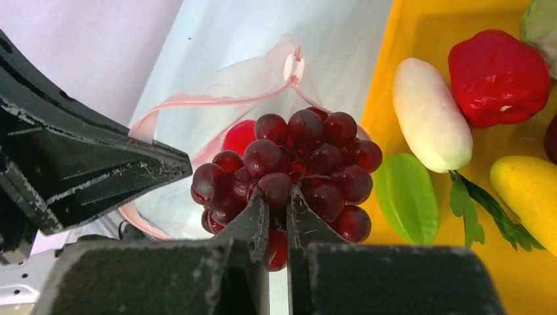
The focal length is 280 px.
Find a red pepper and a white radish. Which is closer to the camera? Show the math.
Red pepper: at (498, 68), depth ≈ 24.6 cm
White radish: at (434, 126), depth ≈ 27.1 cm
Comparison: 24.6 < 27.1
Closer: red pepper
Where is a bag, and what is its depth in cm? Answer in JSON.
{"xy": [258, 86], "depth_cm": 46.9}
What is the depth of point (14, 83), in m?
0.126
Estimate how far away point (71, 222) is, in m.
0.161
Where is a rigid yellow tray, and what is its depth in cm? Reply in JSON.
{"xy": [430, 24], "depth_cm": 34.3}
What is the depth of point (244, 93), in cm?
48.2
